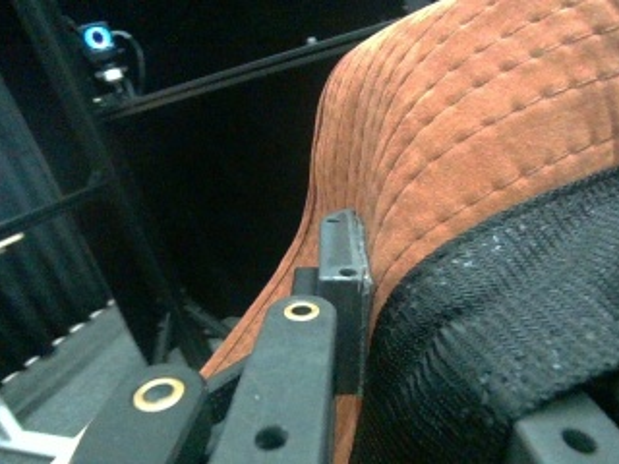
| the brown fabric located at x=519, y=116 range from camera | 9 centimeters. |
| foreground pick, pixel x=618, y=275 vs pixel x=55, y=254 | Pixel x=618, y=275. |
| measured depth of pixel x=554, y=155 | 9 centimeters. |
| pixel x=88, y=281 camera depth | 239 centimeters. |
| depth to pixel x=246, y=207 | 139 centimeters. |
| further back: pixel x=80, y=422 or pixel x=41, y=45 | Pixel x=80, y=422. |
